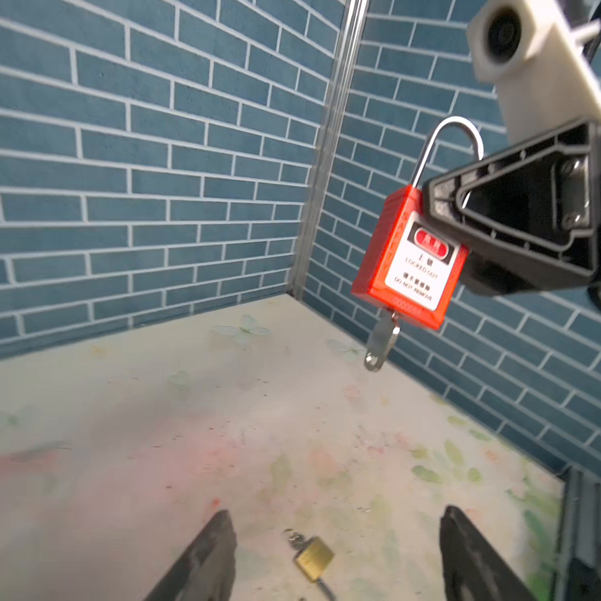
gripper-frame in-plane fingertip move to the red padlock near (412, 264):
Right by 0.034 m, then up by 0.048 m.
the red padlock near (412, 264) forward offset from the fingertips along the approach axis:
0.072 m.
